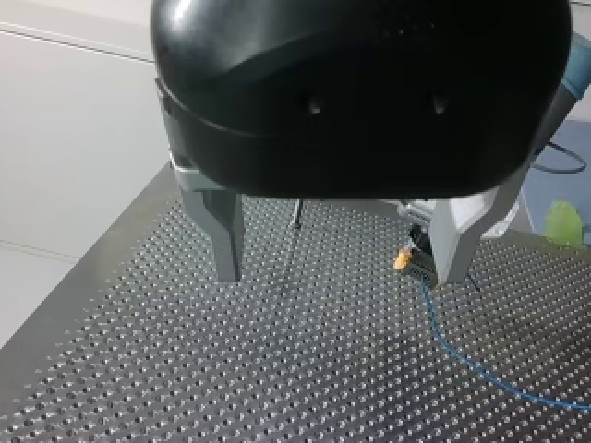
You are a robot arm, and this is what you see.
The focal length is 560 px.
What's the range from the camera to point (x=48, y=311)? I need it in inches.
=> 24.7
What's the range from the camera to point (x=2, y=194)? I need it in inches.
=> 66.8
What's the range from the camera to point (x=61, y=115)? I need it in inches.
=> 59.9
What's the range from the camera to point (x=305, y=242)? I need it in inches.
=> 33.5
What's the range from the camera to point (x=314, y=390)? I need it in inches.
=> 23.4
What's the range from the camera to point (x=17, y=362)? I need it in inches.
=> 21.8
